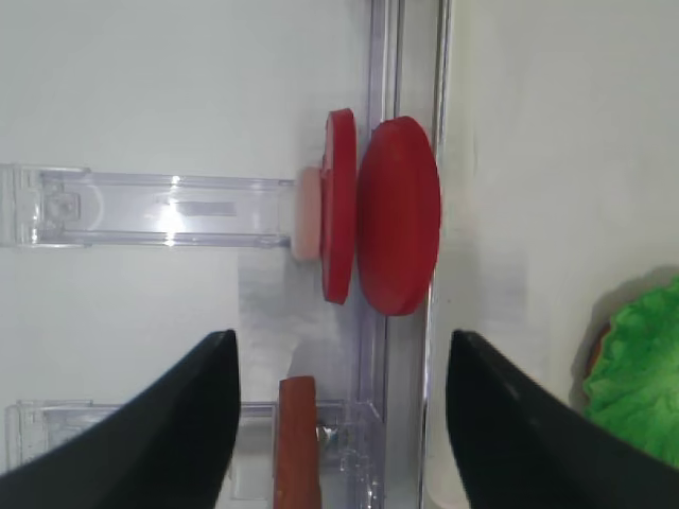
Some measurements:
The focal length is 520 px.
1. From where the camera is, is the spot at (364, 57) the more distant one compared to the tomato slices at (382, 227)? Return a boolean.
true
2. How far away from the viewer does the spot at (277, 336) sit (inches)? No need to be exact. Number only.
10
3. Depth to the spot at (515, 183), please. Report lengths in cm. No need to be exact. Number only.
27
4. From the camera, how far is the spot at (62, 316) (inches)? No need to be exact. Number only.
10
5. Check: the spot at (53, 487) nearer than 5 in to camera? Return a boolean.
true
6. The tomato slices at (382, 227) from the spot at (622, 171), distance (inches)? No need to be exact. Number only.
6
